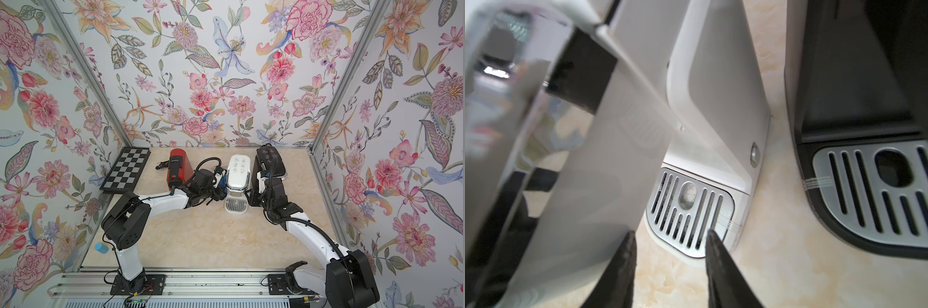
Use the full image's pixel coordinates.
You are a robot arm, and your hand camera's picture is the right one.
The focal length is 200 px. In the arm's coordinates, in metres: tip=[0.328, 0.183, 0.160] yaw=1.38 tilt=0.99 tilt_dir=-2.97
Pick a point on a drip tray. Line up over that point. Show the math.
Drip tray: at (688, 209)
Spot straight below the gripper: (733, 239)
Error right in the image ≈ -0.044 m
Error up in the image ≈ 0.026 m
Image right, in the arm's axes = (cos(yaw), sin(yaw)) = (cos(1.38), sin(1.38)) = (0.190, 0.982)
Image up, in the arm's axes = (-sin(yaw), cos(yaw)) = (-0.982, 0.190)
Move = error right × image right + error up × image up = -0.044 × (0.190, 0.982) + 0.026 × (-0.982, 0.190) = (-0.034, -0.038) m
New position = tip + move = (0.328, 0.183) + (-0.034, -0.038) = (0.294, 0.145) m
Length of the move = √((-0.034)² + (-0.038)²) = 0.051 m
Lined up to begin with (within 0.02 m)? 0.051 ≥ 0.02, so no
